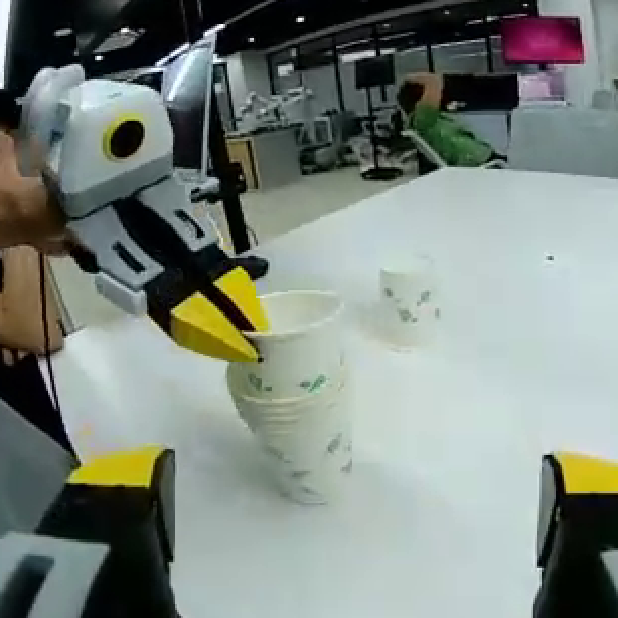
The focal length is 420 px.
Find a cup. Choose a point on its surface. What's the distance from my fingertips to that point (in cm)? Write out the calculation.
Where the fingertips would meet: at (389, 424), depth: about 12.8 cm
Cup: at (407, 282), depth: about 40.4 cm
Ahead = object depth - fingertip depth = 40.4 - 12.8 = 27.6 cm
Right of the fingertips: about 4.0 cm
Down from the fingertips: about -2.5 cm
Distance = sqrt(ahead^2 + right^2 + down^2) = sqrt(27.6^2 + 4.0^2 + (-2.5)^2) = 28.0 cm
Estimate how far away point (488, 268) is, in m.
0.581
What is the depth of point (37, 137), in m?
0.178
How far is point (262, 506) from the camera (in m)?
0.255
